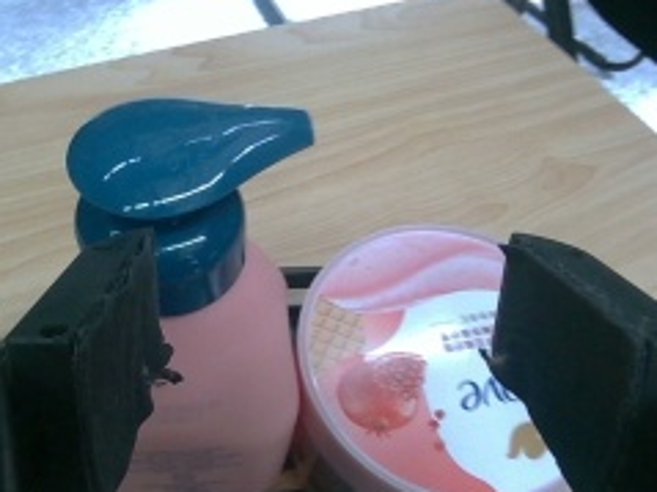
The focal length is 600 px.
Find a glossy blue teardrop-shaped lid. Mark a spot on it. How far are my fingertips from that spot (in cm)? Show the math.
Where the fingertips would meet: at (325, 295), depth ≈ 11.4 cm
Glossy blue teardrop-shaped lid: at (163, 152), depth ≈ 11.9 cm
Forward = object depth - fingertip depth = 11.9 - 11.4 = 0.5 cm
Right of the fingertips ≈ -3.2 cm
Down from the fingertips ≈ -2.8 cm
Distance = √(forward² + right² + down²) = √(0.5² + (-3.2)² + (-2.8)²) = 4.3 cm
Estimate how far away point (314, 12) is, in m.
1.500
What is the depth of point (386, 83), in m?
0.372
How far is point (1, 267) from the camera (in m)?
0.274
